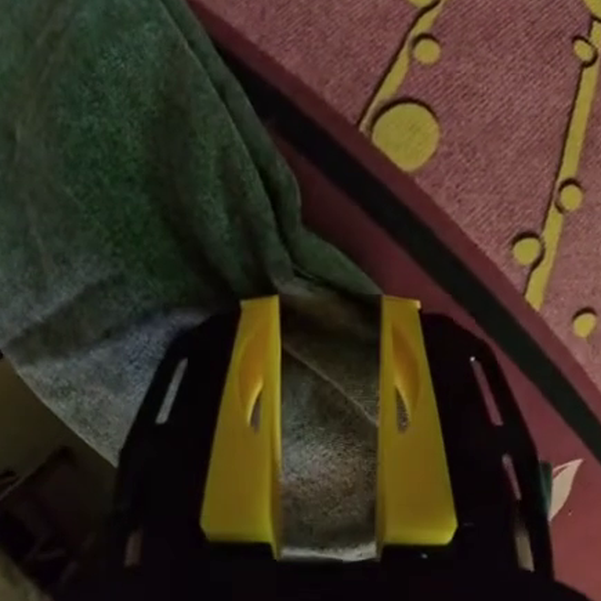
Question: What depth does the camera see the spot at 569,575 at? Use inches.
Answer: 9.0 inches

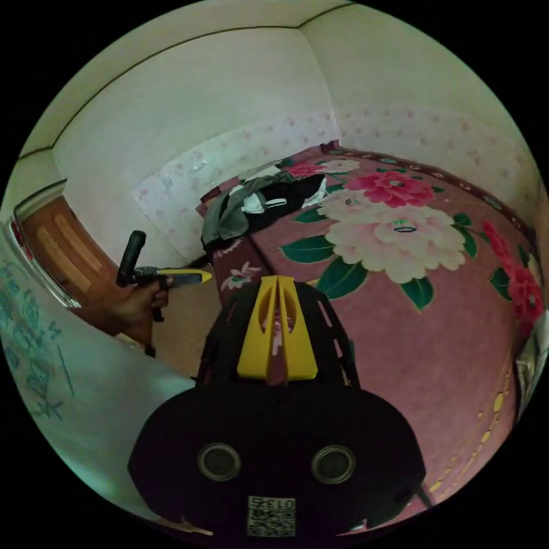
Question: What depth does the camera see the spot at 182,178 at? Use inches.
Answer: 55.6 inches

